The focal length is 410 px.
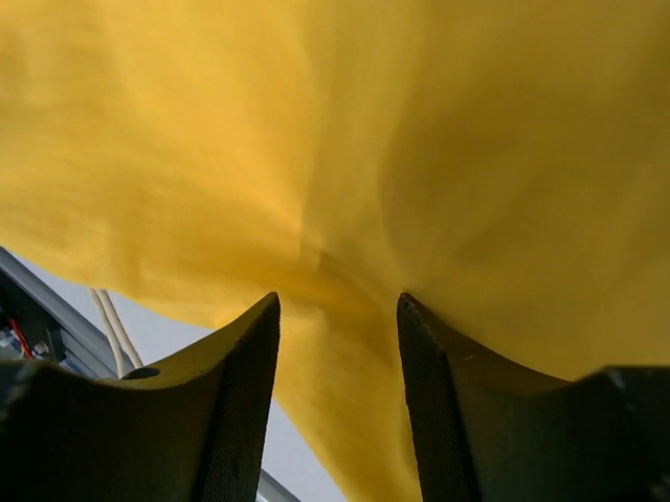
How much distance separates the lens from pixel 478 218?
0.130m

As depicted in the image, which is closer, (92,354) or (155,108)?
(155,108)

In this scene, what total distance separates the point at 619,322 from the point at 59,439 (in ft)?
0.451

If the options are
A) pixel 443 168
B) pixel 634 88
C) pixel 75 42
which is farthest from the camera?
pixel 75 42

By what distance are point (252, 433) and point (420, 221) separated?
0.275 feet

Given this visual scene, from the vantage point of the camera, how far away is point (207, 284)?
0.186m

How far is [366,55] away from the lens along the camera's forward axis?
0.121 m

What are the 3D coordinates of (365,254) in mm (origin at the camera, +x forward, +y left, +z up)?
(153, -10, -6)

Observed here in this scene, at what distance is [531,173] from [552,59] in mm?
30

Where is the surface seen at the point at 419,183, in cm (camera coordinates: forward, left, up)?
(13.4, -2.6, 1.8)

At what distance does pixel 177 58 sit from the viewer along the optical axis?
6.15 inches

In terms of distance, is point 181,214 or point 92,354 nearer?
point 181,214

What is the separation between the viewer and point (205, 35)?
14.4cm

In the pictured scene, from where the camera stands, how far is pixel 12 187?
21.2 cm

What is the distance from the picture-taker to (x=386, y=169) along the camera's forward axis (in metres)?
0.136

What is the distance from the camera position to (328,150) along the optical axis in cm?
13.9

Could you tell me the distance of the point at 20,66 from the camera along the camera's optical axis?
190 millimetres

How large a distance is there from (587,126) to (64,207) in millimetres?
231

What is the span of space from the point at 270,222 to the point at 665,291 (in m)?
0.131

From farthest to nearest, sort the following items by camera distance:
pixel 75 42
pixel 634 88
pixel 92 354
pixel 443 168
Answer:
pixel 92 354
pixel 75 42
pixel 443 168
pixel 634 88

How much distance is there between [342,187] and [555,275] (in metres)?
0.074

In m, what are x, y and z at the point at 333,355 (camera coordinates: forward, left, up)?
(0.170, 0.002, -0.049)

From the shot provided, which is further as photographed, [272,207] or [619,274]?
[272,207]
